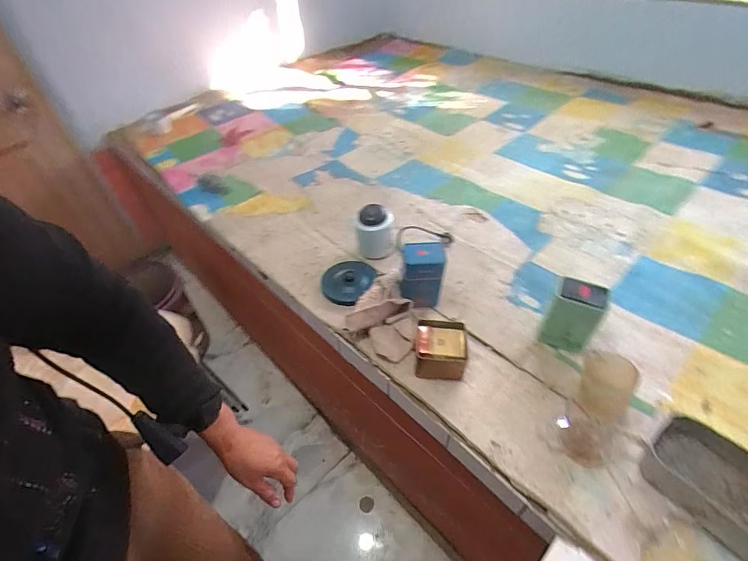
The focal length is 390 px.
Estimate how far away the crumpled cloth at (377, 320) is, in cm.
82.6
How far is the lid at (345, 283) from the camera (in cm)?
91.6
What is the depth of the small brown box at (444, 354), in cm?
75.7
